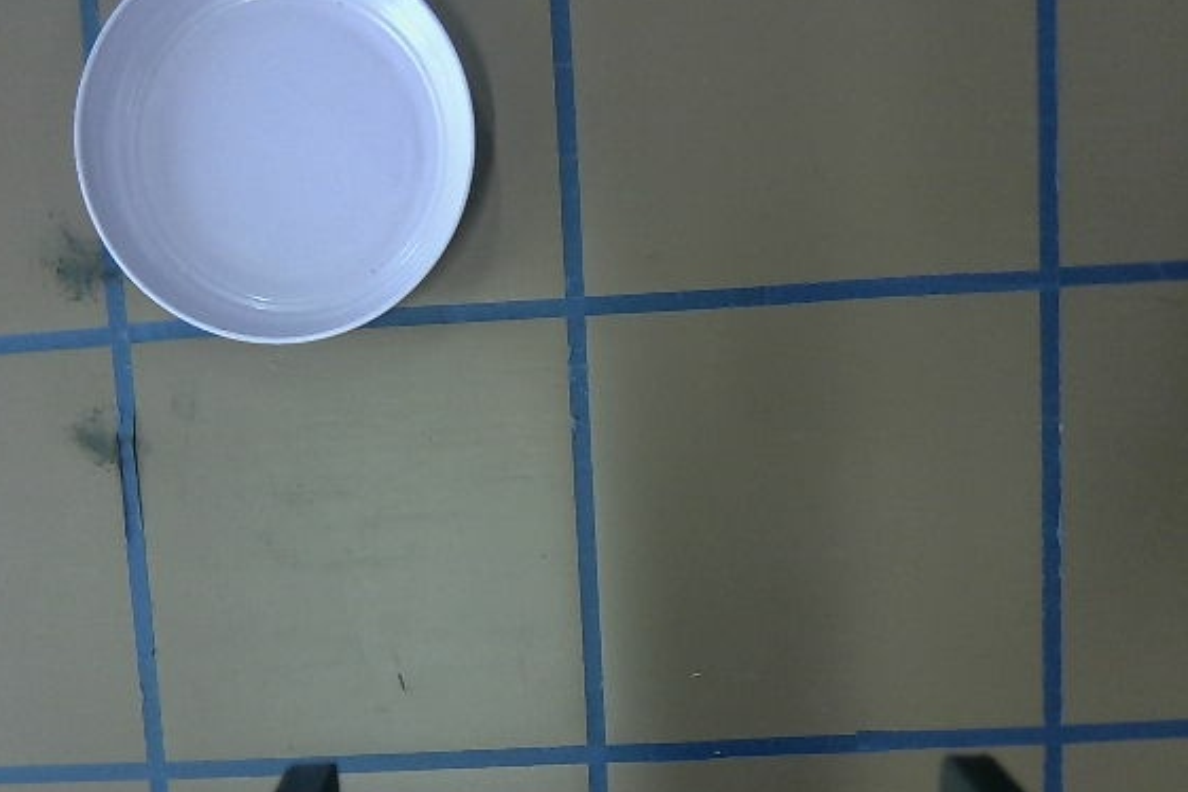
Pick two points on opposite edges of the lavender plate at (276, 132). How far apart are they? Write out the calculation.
Actual size ~ 20.0 cm
Edge pixels: (73, 137), (475, 137)
Size in the image = 475 - 73 = 402 px
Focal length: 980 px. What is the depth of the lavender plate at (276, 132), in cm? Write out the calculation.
Distance from the camera = focal length * actual size / size in the image = 980 * 20.0 / 402 = 48.8 cm
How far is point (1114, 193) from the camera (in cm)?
49.3
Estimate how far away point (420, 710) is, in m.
0.530
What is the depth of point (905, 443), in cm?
50.8
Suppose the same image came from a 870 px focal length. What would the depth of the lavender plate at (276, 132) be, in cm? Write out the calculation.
Distance from the camera = focal length * actual size / size in the image = 870 * 20.0 / 402 = 43.3 cm
